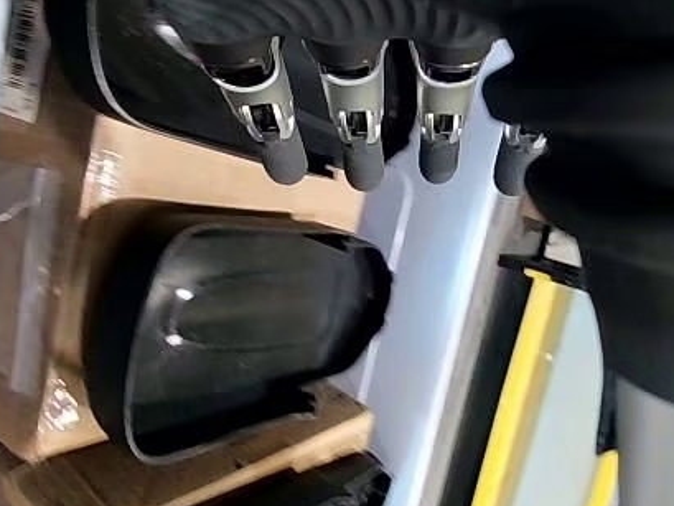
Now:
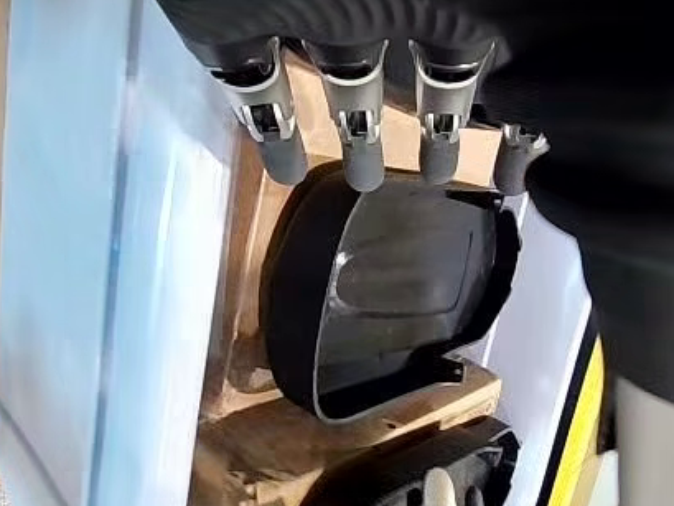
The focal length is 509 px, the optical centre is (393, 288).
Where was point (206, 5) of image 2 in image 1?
on the gripper
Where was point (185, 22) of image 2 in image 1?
on the gripper
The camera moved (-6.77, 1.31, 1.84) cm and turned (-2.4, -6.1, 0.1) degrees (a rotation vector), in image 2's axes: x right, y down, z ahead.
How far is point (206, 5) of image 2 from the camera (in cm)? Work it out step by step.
Same point in image 1: it moves with the camera, so can't triangulate
Estimated depth: about 8.3 cm
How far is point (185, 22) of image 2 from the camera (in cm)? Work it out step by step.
Same point in image 1: it moves with the camera, so can't triangulate
Estimated depth: about 8.9 cm
